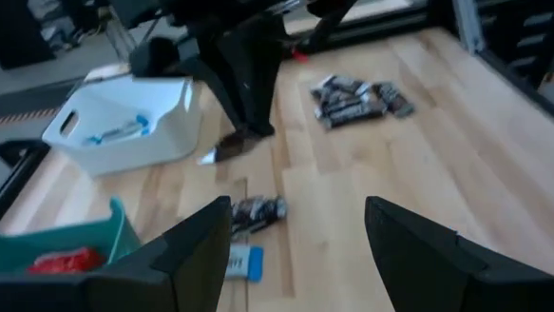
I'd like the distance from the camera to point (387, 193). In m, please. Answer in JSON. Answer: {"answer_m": 0.329}
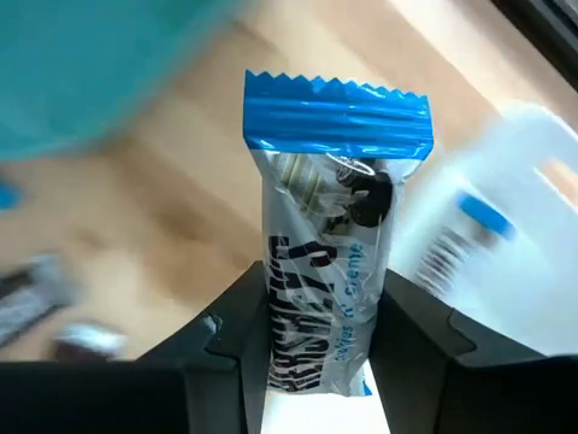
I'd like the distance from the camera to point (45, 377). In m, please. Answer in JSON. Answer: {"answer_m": 0.035}
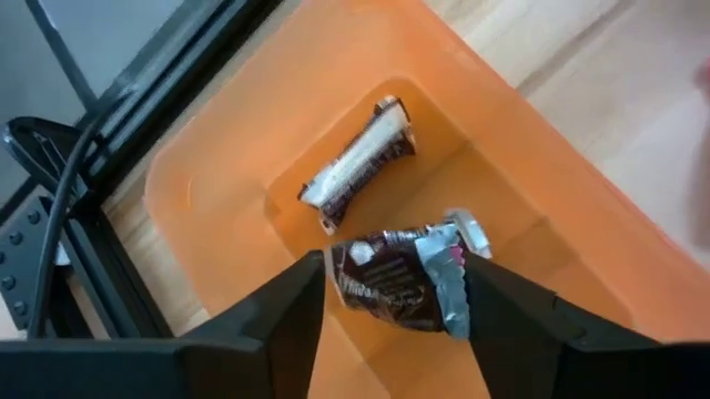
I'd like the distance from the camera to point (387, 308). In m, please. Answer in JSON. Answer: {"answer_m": 0.143}
